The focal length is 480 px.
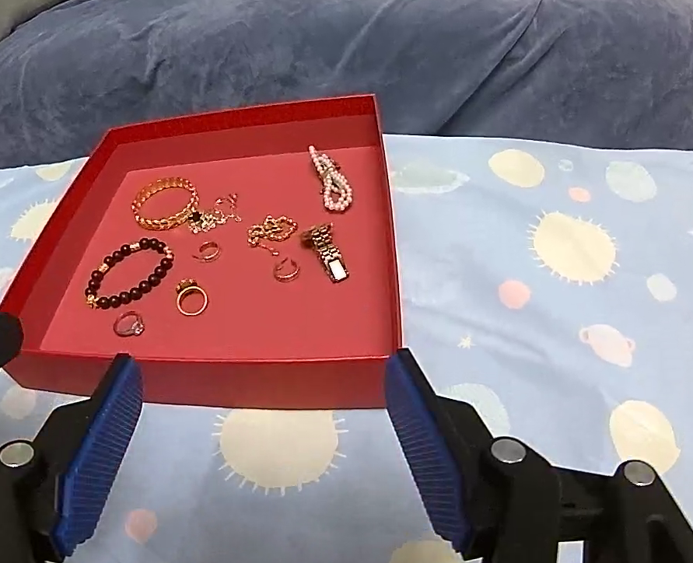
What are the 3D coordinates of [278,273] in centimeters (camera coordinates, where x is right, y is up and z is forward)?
(-4.4, 0.5, 31.0)

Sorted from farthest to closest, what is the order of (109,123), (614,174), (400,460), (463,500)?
(109,123), (614,174), (400,460), (463,500)

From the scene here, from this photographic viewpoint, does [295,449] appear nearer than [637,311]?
Yes

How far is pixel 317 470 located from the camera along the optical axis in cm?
22.5

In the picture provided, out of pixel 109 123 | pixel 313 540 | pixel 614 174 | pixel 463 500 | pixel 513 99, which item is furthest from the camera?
pixel 109 123

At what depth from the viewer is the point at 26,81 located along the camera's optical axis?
0.782 meters

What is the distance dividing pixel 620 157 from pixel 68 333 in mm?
461

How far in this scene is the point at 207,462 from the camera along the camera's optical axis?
0.748ft

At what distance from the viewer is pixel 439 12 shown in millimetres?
683

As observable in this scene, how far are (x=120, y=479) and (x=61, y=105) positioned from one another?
0.887 metres

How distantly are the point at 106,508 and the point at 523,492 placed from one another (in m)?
0.220

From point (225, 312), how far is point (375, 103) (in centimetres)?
19.6

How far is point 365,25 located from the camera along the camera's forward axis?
0.702 m

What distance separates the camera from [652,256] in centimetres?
29.3

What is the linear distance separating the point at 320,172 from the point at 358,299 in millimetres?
120

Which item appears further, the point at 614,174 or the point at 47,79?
the point at 47,79

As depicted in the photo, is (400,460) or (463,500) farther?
(400,460)

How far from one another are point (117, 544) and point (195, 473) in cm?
5.7

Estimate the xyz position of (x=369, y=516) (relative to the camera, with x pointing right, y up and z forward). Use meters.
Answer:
(0.015, -0.111, 0.208)

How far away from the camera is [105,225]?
1.177ft

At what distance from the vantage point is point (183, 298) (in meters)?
0.302

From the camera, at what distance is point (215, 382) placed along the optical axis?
0.738ft

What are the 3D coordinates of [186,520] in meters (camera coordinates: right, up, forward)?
(-0.073, -0.120, 0.206)
